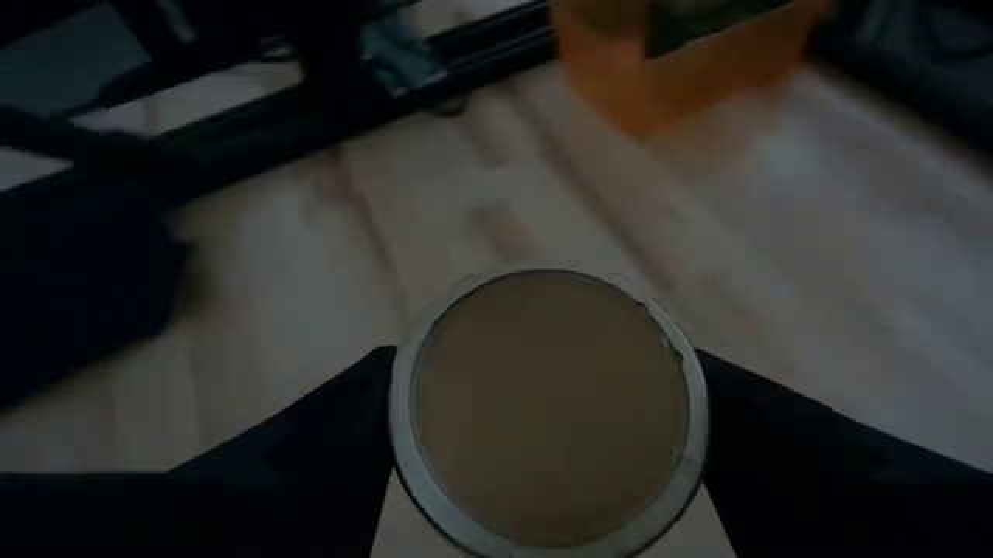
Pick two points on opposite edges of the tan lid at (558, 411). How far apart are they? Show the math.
Real size ≈ 5.7 cm
Endpoints: (388, 411), (708, 411)
Size in pixels = 708 − 388 = 320 px
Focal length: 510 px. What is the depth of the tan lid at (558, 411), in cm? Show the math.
Distance from the camera = focal length × real size / size in pixels = 510 × 5.7 / 320 = 9.1 cm
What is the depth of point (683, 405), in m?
0.089
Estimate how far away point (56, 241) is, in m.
0.362
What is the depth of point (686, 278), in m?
0.311
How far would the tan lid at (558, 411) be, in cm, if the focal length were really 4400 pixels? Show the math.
Distance from the camera = focal length × real size / size in pixels = 4400 × 5.7 / 320 = 78.4 cm
